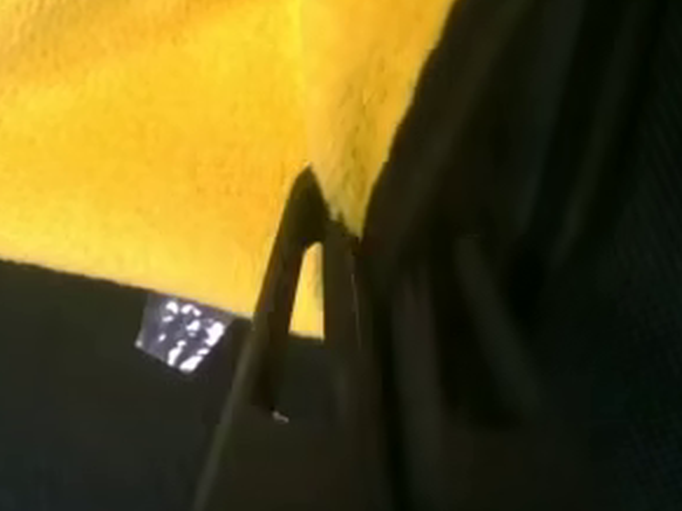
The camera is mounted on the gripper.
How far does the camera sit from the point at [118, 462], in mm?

172 millimetres

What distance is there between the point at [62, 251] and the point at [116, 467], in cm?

5.9 centimetres

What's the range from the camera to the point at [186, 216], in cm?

13.1 centimetres

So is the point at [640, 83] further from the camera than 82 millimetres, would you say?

yes

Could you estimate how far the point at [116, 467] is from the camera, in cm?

17.2 centimetres

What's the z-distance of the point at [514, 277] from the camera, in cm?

12.9 centimetres

